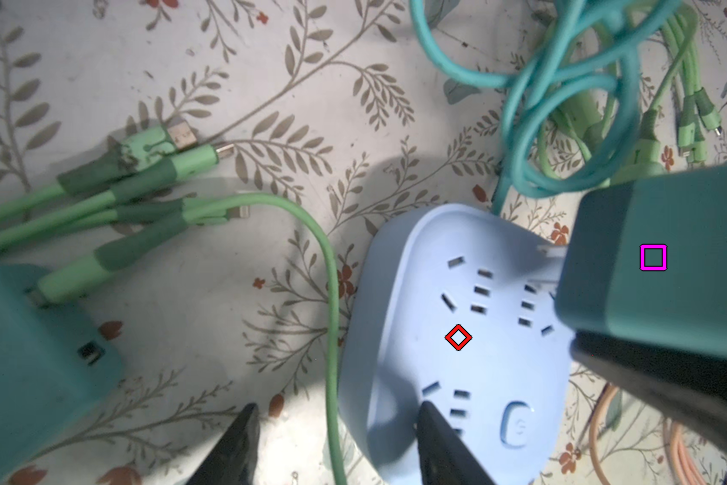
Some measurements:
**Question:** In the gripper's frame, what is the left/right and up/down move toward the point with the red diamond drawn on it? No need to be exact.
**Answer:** right 45 millimeters; up 17 millimeters

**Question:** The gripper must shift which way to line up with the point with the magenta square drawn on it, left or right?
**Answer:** right

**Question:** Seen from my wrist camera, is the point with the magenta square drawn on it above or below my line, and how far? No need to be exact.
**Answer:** up 57 millimeters

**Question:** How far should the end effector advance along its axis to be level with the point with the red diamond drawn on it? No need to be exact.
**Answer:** approx. 18 millimeters

